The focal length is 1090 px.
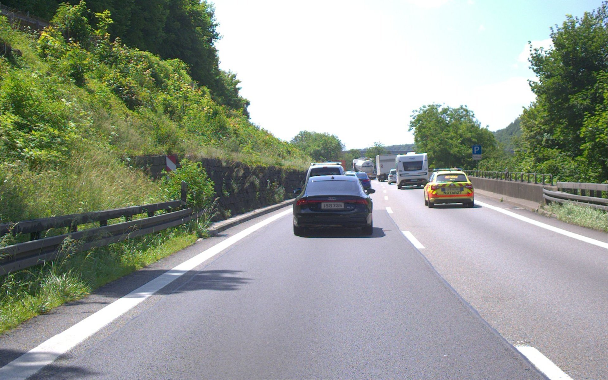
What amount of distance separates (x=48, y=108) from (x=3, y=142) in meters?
3.14

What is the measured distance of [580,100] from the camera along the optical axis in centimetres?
4716

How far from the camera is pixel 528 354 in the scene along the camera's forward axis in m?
9.15

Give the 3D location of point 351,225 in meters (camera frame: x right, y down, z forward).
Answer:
(1.11, 0.87, 24.33)

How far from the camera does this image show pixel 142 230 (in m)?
19.3

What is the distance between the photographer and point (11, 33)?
100.0 feet

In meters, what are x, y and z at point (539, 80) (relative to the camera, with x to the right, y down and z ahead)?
(10.72, -4.74, 48.98)

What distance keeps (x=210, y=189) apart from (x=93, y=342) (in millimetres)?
16665

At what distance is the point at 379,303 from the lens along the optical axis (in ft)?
41.2

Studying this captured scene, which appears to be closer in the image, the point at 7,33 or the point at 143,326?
the point at 143,326

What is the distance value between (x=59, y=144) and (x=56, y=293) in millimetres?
10826

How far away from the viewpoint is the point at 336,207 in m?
24.4

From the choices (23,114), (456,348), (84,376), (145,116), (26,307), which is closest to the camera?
(84,376)

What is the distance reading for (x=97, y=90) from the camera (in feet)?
109

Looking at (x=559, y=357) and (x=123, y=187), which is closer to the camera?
(x=559, y=357)

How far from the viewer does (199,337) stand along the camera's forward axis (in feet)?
32.8

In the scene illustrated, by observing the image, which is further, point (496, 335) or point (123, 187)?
point (123, 187)

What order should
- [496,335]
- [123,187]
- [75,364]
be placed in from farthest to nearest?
1. [123,187]
2. [496,335]
3. [75,364]

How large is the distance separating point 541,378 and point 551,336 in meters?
2.12

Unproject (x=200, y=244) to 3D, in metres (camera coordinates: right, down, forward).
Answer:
(-2.06, 1.19, 22.15)

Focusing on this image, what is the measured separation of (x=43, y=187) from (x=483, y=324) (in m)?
11.0

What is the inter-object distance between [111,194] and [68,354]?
39.3ft

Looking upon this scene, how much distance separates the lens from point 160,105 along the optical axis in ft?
117
